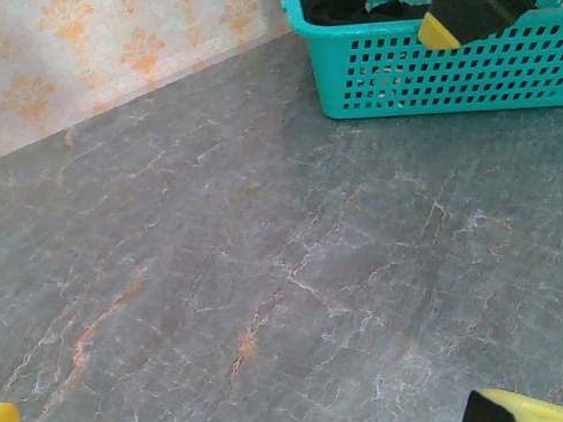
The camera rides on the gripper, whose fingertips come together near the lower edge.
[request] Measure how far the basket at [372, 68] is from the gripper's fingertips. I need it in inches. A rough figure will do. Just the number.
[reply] 15
